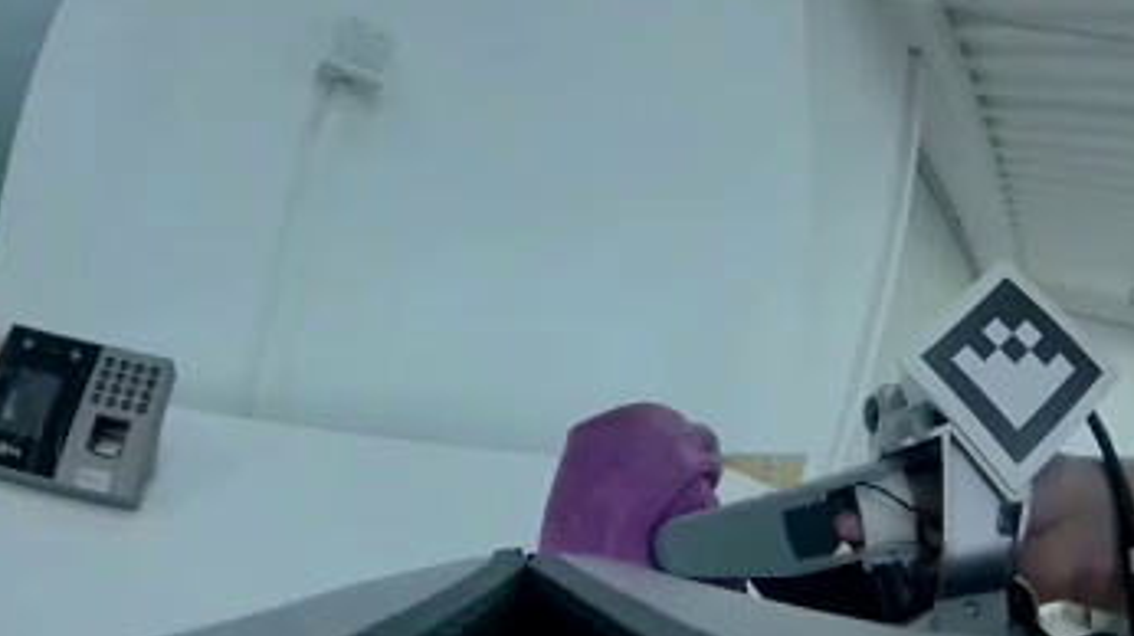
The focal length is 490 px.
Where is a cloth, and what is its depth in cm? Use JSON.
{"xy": [630, 470], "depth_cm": 21.6}
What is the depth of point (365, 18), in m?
0.605
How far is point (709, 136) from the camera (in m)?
1.000
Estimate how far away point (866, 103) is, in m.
1.460
